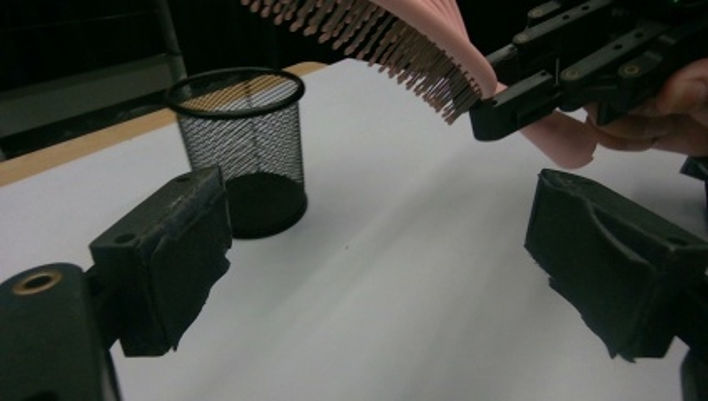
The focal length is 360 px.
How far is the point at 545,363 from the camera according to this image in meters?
0.192

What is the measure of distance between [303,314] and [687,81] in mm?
219

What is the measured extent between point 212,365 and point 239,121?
5.29 inches

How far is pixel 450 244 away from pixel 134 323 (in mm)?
225

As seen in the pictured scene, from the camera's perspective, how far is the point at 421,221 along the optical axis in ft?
0.934

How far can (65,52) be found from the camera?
1.404 metres

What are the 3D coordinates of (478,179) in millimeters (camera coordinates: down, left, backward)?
(-20, -115, -334)

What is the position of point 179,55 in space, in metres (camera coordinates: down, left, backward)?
(-0.661, 0.795, -1.643)

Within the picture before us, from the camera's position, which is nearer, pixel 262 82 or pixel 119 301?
pixel 119 301

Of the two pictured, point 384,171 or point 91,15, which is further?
point 91,15

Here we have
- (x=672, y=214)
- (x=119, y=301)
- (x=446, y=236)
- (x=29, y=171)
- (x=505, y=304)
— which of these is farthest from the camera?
(x=29, y=171)

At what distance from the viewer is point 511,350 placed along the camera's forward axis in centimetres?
19.7

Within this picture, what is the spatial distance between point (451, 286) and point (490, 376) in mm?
60

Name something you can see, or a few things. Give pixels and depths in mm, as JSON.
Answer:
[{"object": "cup", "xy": [237, 151], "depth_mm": 224}]

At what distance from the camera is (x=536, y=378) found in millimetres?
185

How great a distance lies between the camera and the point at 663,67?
6.16 inches

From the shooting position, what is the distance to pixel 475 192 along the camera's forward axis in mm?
317

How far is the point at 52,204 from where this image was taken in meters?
0.295
